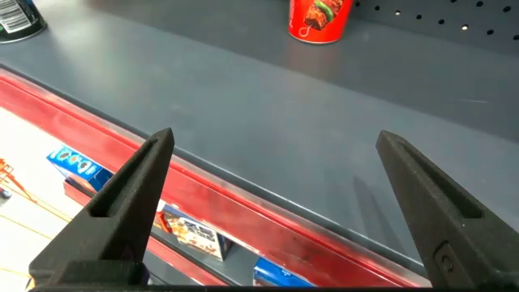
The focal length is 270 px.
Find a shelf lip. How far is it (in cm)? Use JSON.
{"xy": [303, 246], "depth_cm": 16.2}
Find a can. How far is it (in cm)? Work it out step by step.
Pixel: (318, 17)
Opposite edges: (289, 21), (345, 21)
Span in the image = 345 - 289 = 56 px
Physical span ≈ 6.3 cm
Depth = focal length · physical span / span in the image = 270 · 6.3 / 56 = 30.4 cm
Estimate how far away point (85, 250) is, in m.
0.066
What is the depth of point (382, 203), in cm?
16.6
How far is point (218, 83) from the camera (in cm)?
23.7
